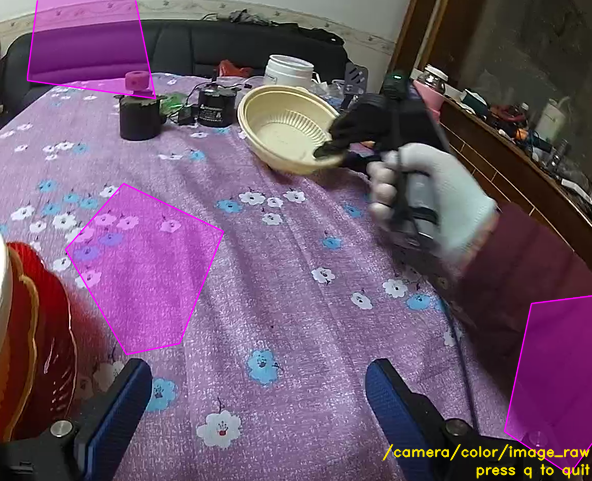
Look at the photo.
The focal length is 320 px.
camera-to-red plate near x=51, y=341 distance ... 103 millimetres
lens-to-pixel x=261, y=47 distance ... 1345 millimetres
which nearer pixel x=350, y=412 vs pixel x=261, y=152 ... pixel x=350, y=412
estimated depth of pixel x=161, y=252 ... 241 millimetres
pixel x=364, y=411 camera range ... 186 millimetres
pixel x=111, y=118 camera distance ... 414 millimetres
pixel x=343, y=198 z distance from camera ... 380 millimetres
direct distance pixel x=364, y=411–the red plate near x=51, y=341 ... 190 millimetres
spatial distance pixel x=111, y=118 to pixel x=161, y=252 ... 326 millimetres
